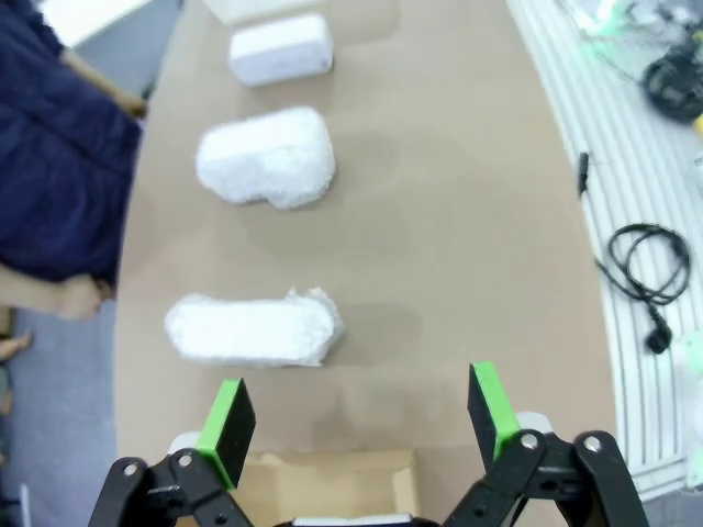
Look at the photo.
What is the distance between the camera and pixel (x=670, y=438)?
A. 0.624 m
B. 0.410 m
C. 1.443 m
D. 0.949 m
B

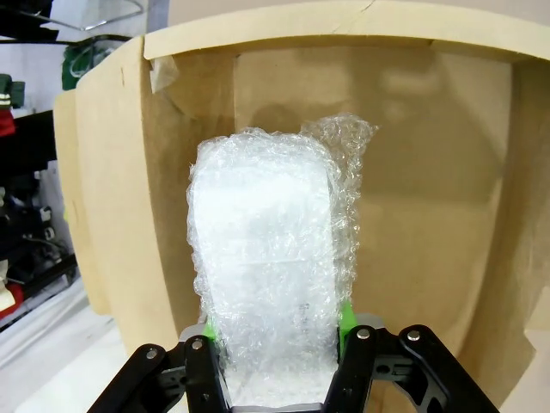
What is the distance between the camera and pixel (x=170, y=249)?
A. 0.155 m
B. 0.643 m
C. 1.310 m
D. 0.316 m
A

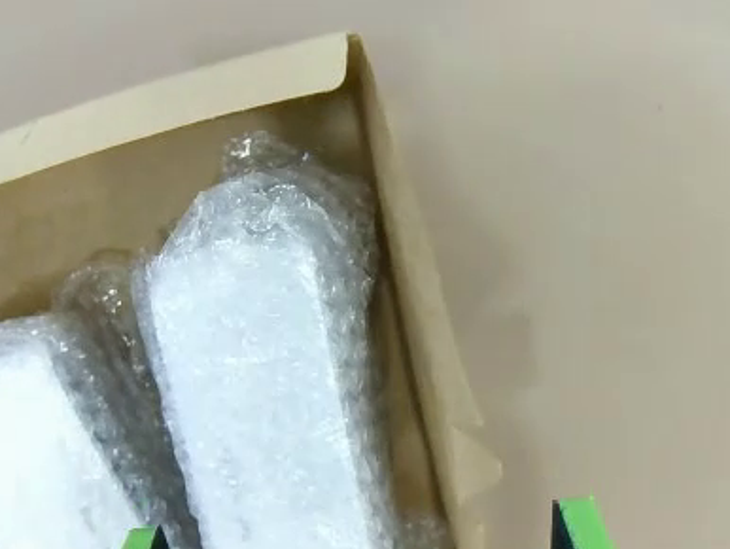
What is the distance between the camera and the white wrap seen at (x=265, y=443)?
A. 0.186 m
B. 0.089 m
A

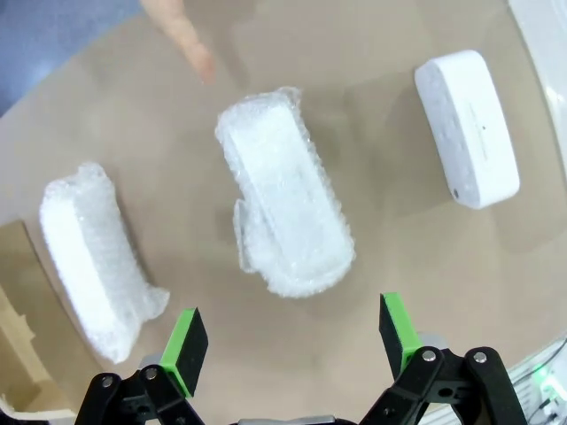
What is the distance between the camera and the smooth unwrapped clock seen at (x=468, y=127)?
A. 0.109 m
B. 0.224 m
B

